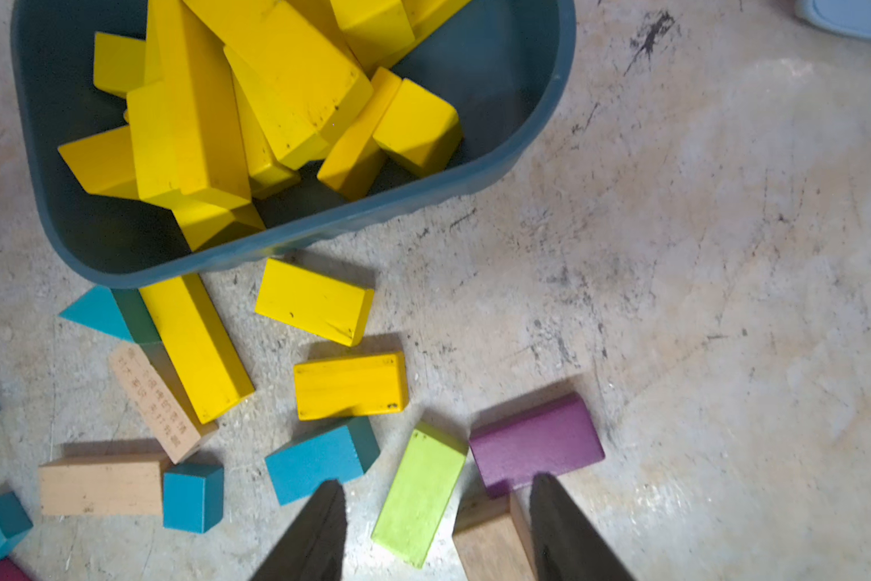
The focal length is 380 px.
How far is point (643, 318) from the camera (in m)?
0.19
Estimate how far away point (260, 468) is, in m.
0.23
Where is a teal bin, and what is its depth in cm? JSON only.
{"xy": [496, 59], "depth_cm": 20.2}
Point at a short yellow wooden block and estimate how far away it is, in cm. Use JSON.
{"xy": [348, 386], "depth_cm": 20.2}
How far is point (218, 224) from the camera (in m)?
0.20
